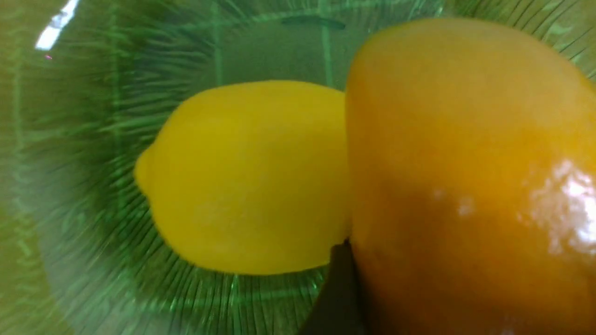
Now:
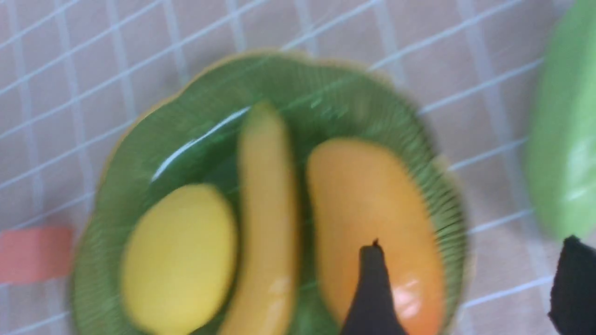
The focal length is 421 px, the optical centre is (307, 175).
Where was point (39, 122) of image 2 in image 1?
out of view
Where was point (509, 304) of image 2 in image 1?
out of view
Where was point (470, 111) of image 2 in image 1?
out of view
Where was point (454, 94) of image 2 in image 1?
out of view
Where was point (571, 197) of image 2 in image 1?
out of view
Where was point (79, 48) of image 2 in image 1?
out of view
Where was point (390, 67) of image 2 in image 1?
out of view
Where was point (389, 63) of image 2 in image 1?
out of view
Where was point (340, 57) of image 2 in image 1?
out of view
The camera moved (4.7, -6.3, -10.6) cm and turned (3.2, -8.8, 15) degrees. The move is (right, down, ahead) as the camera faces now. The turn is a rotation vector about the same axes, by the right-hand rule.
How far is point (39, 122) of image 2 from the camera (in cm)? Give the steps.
Same point in image 1: out of view, so can't triangulate
Depth by eye ≈ 36.5 cm
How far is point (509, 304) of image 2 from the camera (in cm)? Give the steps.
Same point in image 1: out of view, so can't triangulate
Depth by eye ≈ 25.4 cm
